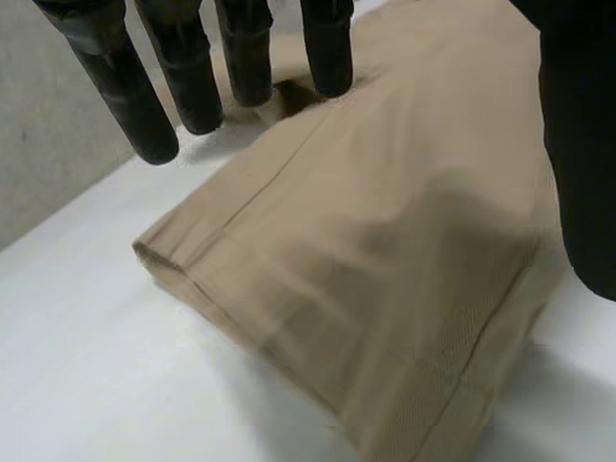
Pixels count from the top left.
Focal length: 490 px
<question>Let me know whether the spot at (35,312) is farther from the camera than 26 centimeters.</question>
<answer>yes</answer>
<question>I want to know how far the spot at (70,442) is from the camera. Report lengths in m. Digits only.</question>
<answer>0.234</answer>
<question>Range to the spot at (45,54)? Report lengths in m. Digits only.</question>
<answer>0.654</answer>
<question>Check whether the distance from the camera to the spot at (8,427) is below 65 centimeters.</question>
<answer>yes</answer>
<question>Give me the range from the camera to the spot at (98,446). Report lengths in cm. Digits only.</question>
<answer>22.1</answer>
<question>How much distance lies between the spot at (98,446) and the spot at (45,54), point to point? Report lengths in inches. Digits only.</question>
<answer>23.4</answer>
